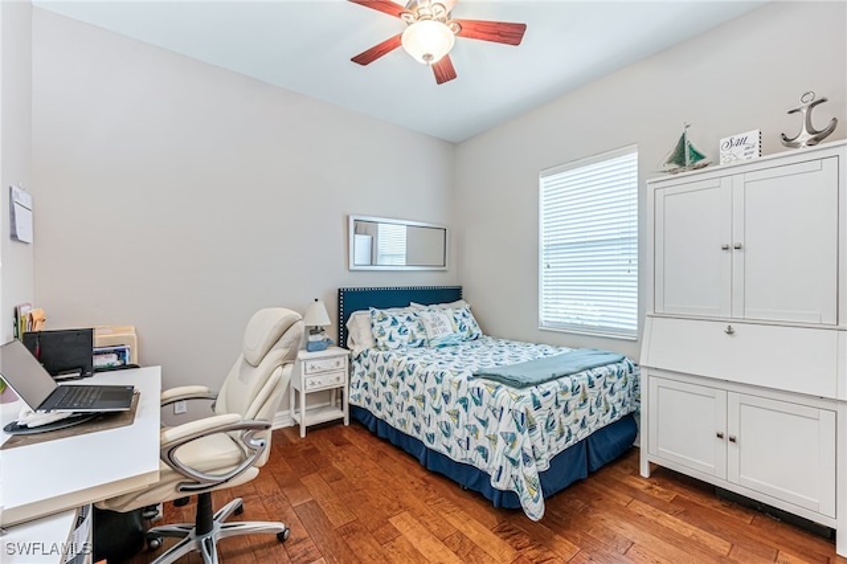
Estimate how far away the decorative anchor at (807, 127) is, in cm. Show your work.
Edges: (781, 133), (832, 133)
Real size ≈ 26.5 cm
Apparent size = 832 − 781 = 51 px
Focal length ≈ 370 px
Distance = focal length × real size ÷ apparent size = 370 × 26.5 ÷ 51 = 192.3 cm
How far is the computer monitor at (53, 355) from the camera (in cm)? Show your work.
Edges: (22, 342), (93, 342)
Real size ≈ 34.8 cm
Apparent size = 93 − 22 = 71 px
Distance = focal length × real size ÷ apparent size = 370 × 34.8 ÷ 71 = 181.4 cm
